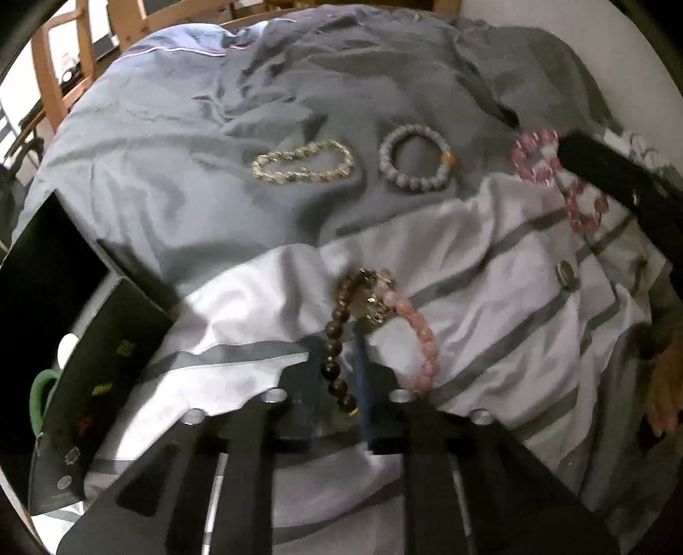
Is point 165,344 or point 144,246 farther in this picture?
point 144,246

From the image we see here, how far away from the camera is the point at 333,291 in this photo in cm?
12.7

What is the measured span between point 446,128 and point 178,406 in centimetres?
26.8

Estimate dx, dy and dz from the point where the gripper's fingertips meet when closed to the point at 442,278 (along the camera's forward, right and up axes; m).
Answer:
(0.007, 0.057, 0.038)

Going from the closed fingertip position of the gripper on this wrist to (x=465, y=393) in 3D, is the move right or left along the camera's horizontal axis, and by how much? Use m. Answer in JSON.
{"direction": "right", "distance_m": 0.058}

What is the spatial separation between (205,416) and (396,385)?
0.062 m

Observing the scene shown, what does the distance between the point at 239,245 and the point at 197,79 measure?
1.087ft

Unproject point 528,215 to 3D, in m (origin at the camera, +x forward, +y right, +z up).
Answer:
(0.146, 0.133, 0.048)

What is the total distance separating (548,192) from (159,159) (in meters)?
0.309

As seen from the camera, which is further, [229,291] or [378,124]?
[378,124]

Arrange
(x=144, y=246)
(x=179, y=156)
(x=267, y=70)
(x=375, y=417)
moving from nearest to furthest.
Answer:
(x=375, y=417) → (x=144, y=246) → (x=179, y=156) → (x=267, y=70)

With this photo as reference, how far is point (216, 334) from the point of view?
0.115 meters

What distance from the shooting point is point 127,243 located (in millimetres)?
140

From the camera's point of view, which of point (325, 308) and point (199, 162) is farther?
point (199, 162)

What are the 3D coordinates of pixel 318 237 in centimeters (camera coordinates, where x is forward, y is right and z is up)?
(13.3, -1.1, 2.4)

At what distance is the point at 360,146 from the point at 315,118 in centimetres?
4.8

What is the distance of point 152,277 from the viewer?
13.5 cm

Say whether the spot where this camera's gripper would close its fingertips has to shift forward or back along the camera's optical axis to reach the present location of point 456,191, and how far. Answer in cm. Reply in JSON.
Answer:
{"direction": "forward", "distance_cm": 2.5}

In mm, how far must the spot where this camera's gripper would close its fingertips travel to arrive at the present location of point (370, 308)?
28

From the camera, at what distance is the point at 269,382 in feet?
0.345

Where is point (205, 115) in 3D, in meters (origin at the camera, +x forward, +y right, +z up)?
(0.207, -0.140, 0.176)

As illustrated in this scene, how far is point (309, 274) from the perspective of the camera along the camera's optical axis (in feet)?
0.400

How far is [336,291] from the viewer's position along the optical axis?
0.417ft

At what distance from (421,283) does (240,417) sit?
0.364ft

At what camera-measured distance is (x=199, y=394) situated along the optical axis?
95mm

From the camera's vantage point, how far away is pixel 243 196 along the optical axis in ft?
0.458

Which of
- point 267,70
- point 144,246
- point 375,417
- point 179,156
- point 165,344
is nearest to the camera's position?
point 375,417
